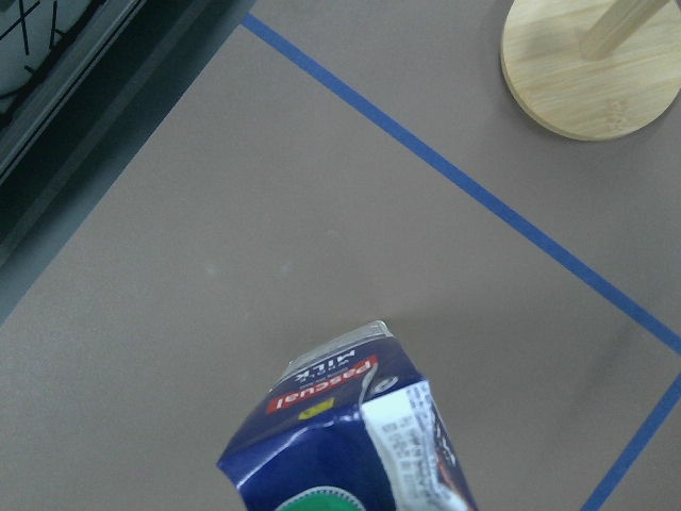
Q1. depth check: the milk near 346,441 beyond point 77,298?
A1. No

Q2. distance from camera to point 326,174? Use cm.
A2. 34.4 cm

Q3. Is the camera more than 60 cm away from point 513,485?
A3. No

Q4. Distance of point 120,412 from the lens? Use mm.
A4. 337 mm

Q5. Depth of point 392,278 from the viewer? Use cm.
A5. 34.0 cm

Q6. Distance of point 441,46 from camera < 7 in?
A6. No

